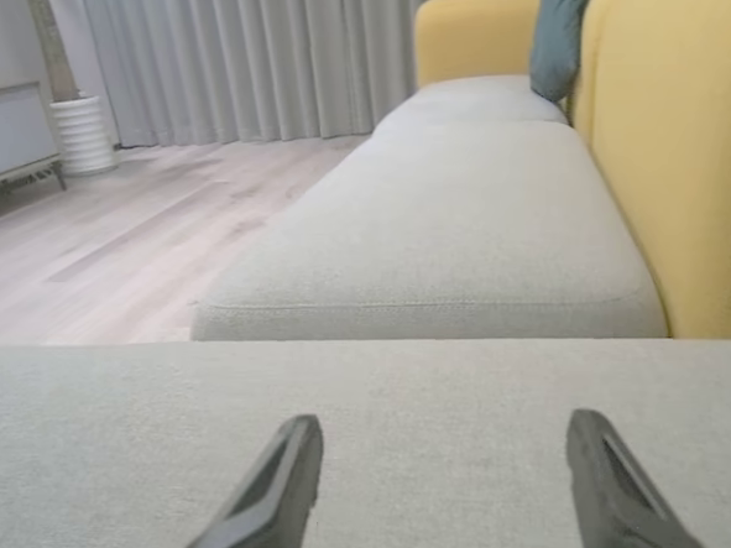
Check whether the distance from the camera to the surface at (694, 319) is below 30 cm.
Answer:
Nope.
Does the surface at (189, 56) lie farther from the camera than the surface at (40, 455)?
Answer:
Yep.
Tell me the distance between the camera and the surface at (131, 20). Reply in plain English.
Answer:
It's roughly 402 cm from the lens.
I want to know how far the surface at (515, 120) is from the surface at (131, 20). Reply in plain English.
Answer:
Around 317 cm, point to point.
